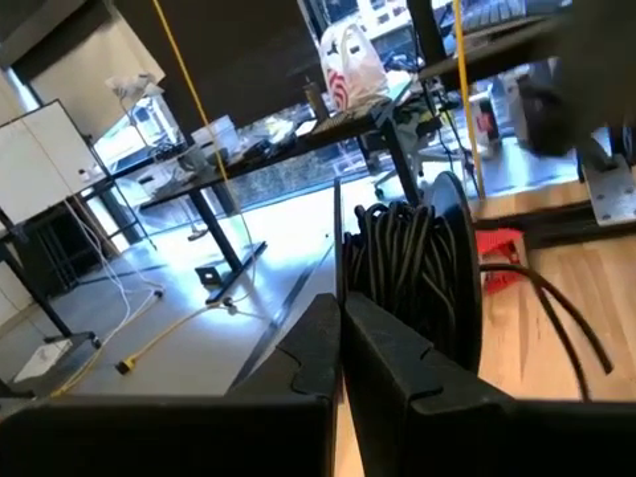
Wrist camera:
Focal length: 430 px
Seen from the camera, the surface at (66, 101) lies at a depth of 3799 mm.
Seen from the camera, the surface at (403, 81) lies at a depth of 2271 mm.
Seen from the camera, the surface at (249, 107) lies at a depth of 3458 mm.
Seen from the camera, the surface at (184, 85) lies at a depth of 3484 mm.
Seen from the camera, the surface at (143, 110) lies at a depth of 3586 mm.
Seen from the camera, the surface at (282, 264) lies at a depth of 2939 mm.
